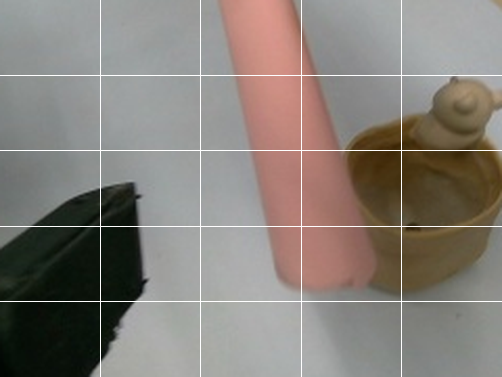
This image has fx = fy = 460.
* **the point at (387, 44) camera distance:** 35 cm
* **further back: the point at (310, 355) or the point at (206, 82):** the point at (206, 82)
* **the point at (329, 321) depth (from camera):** 25 cm
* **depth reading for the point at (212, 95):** 34 cm
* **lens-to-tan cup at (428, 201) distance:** 24 cm
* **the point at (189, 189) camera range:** 30 cm
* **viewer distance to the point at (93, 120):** 34 cm
